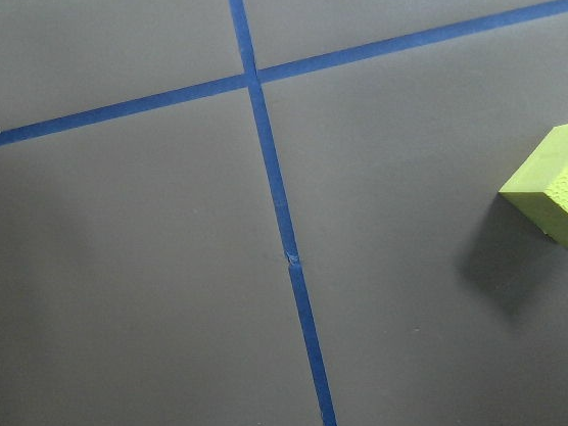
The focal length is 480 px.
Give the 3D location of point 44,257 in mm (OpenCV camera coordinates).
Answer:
(-178, 34, 350)

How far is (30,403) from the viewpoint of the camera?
1.166ft

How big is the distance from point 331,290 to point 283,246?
0.05 meters

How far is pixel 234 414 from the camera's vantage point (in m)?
0.35

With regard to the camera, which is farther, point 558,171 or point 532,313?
point 532,313

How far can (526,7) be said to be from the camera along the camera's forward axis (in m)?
0.34

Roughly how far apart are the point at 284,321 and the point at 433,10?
0.808ft

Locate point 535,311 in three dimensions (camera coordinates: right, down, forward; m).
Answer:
(0.183, 0.071, 0.347)

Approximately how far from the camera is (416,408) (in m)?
0.35

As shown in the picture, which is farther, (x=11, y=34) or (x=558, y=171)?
(x=11, y=34)

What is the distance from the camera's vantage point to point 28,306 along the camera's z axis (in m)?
0.35

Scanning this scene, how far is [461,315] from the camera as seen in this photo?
348 mm

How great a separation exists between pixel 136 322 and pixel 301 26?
247 millimetres

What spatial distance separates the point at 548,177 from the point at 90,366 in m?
0.34

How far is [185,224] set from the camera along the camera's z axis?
0.35 meters

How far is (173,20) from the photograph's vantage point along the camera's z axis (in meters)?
0.34

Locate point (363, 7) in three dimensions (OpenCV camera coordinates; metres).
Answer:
(0.056, -0.145, 0.339)

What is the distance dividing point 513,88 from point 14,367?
42.0cm

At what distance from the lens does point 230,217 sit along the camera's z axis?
1.139 ft

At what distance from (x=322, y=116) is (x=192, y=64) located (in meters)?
0.10
